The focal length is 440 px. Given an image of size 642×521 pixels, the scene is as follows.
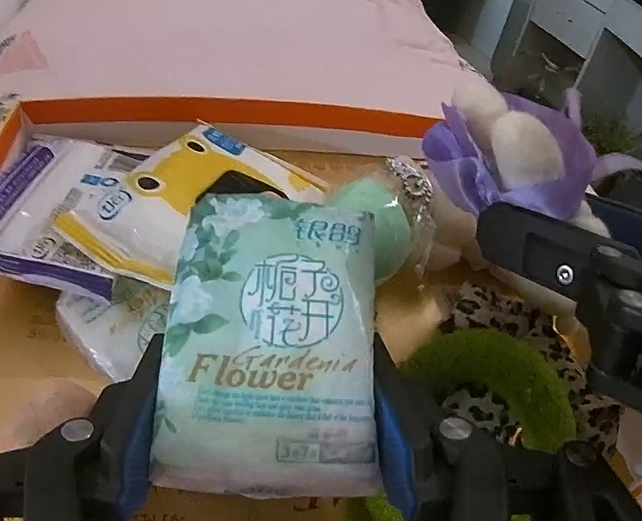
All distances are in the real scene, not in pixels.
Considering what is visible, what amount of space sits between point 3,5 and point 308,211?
518 millimetres

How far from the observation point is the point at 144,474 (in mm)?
76

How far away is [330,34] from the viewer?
0.402 metres

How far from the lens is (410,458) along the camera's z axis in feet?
0.248

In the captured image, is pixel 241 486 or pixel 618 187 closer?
pixel 241 486

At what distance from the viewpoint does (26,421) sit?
88mm

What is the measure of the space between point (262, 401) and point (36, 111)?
7.76 inches

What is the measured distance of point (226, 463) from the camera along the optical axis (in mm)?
83

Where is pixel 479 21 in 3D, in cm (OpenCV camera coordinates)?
(94.4, -133.2, 213.7)

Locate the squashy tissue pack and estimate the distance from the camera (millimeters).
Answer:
(273, 340), 98 millimeters

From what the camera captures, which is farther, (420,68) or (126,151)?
(420,68)

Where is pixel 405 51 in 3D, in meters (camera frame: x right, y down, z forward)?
(0.094, -0.216, 0.420)

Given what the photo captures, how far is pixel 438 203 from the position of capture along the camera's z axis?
165 millimetres

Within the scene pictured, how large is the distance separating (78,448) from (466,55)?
242.3 centimetres

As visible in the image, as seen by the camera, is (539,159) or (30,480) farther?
(539,159)

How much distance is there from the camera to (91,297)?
12.8 cm

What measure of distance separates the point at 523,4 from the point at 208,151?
1.735m

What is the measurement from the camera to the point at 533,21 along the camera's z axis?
1.260 m
